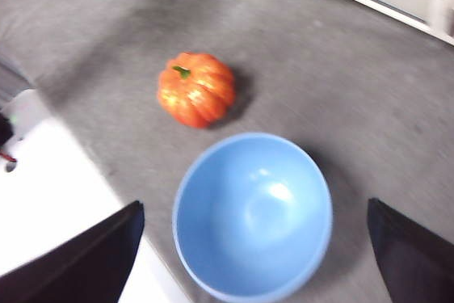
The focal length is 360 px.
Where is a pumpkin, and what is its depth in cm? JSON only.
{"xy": [195, 90], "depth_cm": 37.7}
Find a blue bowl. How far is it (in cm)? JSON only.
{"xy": [253, 212], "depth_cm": 35.2}
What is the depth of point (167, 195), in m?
0.390
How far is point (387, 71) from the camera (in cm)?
37.9
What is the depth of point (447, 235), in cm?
29.9
